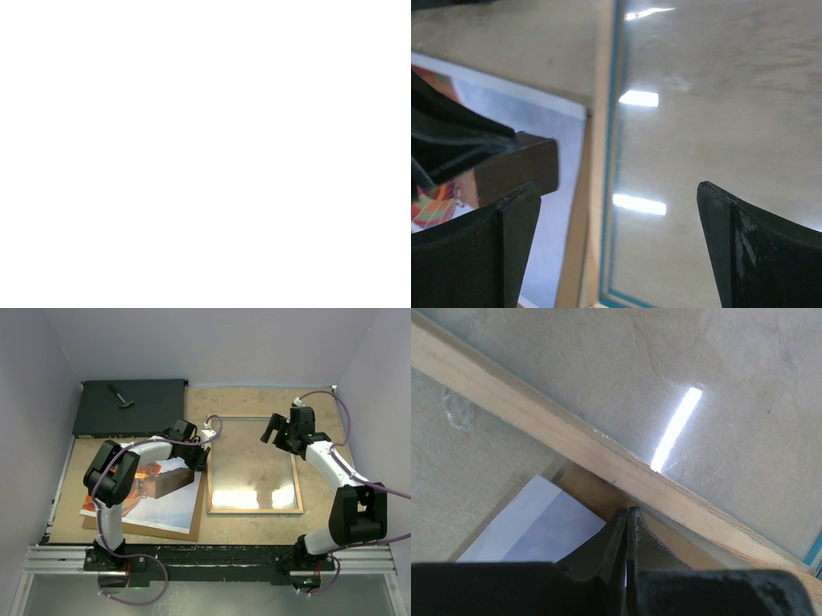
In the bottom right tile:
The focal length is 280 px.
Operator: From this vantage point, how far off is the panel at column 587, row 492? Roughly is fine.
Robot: 15 centimetres.
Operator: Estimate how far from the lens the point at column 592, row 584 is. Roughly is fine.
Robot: 4 centimetres.
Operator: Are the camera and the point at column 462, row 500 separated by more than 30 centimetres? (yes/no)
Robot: No.
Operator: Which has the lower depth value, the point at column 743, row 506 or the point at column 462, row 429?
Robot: The point at column 462, row 429.
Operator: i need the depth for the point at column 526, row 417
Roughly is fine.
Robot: 12 centimetres.
